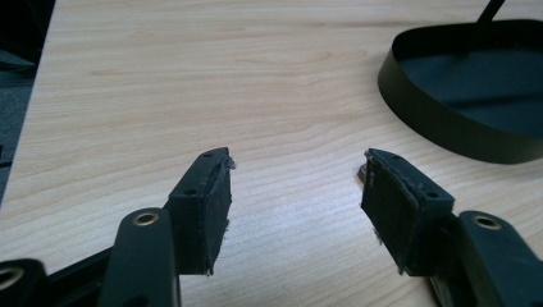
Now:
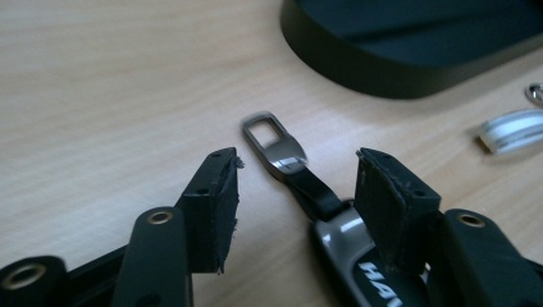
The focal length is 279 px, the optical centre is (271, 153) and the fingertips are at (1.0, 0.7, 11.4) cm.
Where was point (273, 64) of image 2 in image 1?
[377, 121]
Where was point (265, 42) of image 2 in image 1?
[369, 103]
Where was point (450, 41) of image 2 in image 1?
[535, 114]
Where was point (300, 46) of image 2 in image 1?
[398, 107]
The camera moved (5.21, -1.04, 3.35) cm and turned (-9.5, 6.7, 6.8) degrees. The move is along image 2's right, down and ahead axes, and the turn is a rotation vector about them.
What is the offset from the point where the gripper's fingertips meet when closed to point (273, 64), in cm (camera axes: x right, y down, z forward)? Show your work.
In image 1: (377, 121)
Lens distortion: small
Without the rotation = (377, 121) rotated by (9.5, -6.7, -6.8) degrees = (337, 64)
Disparity in x = 337 - 273 = 64 px
Pixels from centre = 337 - 271 = 66 px
Depth = (focal length * move right - pixels from centre * move ahead) / disparity = (279 * 5.21 - 66 * 3.35) / 64 = (1453.59 - 221.1) / 64 = 1232.49 / 64 = 19.3 cm
Right of the camera = (x - centre x) * depth / focal length = (273 - 271) * 19.3 / 279 = 0.1 cm
Down from the camera = (y - centre y) * depth / focal length = (64 - 153) * 19.3 / 279 = -6.2 cm
From the fingertips = (right, down, depth) - fingertips = (0.1, -6.2, 19.3) - (1.0, 0.7, 11.4) = (-0.9, -6.9, 7.9) cm
Between the fingers? no
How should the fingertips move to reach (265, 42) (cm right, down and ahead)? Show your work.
In image 1: (369, 103)
Lens distortion: small
Without the rotation = (369, 103) rotated by (9.5, -6.7, -6.8) degrees = (328, 46)
Disparity in x = 328 - 265 = 63 px
Pixels from centre = 328 - 271 = 57 px
Depth = (focal length * move right - pixels from centre * move ahead) / disparity = (279 * 5.21 - 57 * 3.35) / 63 = (1453.59 - 190.95) / 63 = 1262.64 / 63 = 20.0 cm
Right of the camera = (x - centre x) * depth / focal length = (265 - 271) * 20.0 / 279 = -0.4 cm
Down from the camera = (y - centre y) * depth / focal length = (42 - 153) * 20.0 / 279 = -8.0 cm
From the fingertips = (right, down, depth) - fingertips = (-0.4, -8.0, 20.0) - (1.0, 0.7, 11.4) = (-1.4, -8.7, 8.6) cm
Between the fingers? no
